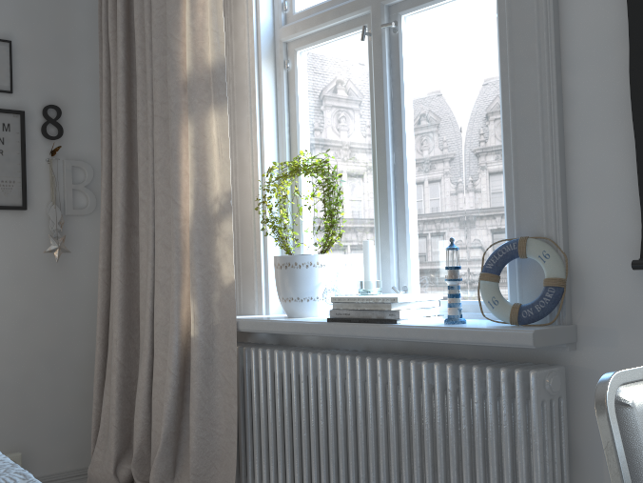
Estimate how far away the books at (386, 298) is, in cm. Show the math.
Edges: (330, 298), (442, 298)
Real span ≈ 33.4 cm
Span in pixels = 442 - 330 = 112 px
Focal length ≈ 840 px
Depth = focal length · real span / span in pixels = 840 · 33.4 / 112 = 250.5 cm
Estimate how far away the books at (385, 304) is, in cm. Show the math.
Edges: (332, 305), (439, 302)
Real span ≈ 32.2 cm
Span in pixels = √((439 - 332)² + (305 - 302)²) = 107 px
Depth = focal length · real span / span in pixels = 840 · 32.2 / 107 = 252.8 cm
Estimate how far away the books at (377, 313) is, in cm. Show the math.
Edges: (329, 315), (439, 313)
Real span ≈ 33.0 cm
Span in pixels = √((439 - 329)² + (315 - 313)²) = 110 px
Depth = focal length · real span / span in pixels = 840 · 33.0 / 110 = 252.0 cm
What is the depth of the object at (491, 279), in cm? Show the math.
Edges: (479, 281), (566, 281)
Real span ≈ 22.3 cm
Span in pixels = 566 - 479 = 87 px
Depth = focal length · real span / span in pixels = 840 · 22.3 / 87 = 215.3 cm
